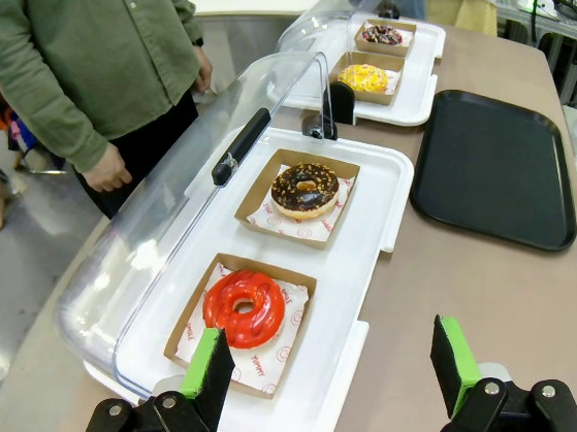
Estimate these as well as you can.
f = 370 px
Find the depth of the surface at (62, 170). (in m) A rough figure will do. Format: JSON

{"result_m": 2.1}

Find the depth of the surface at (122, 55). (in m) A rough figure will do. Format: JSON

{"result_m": 0.6}

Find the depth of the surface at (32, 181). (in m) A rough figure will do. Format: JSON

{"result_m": 2.1}

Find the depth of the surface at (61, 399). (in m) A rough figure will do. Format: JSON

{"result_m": 1.2}

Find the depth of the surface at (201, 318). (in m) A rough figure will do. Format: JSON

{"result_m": 0.4}

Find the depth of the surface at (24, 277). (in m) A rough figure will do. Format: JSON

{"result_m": 1.6}

